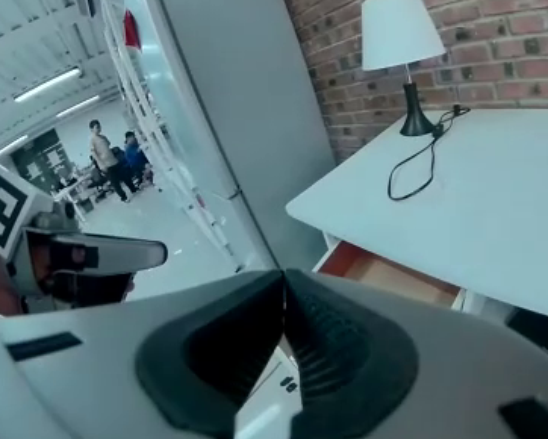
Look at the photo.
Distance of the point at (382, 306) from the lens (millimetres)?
It's about 74 mm away.
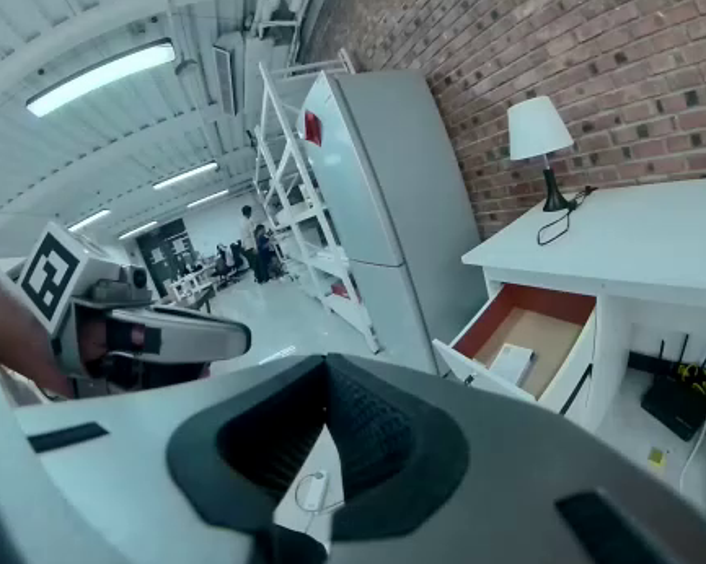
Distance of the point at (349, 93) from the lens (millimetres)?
It's about 817 mm away.
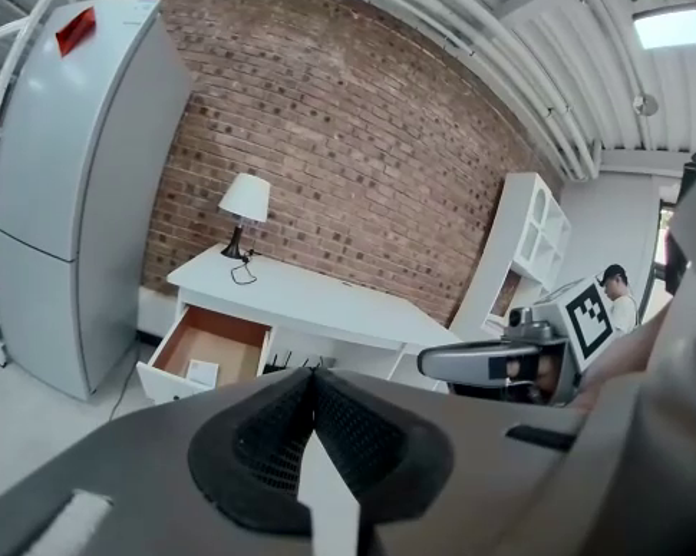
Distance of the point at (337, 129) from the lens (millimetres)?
It's about 1053 mm away.
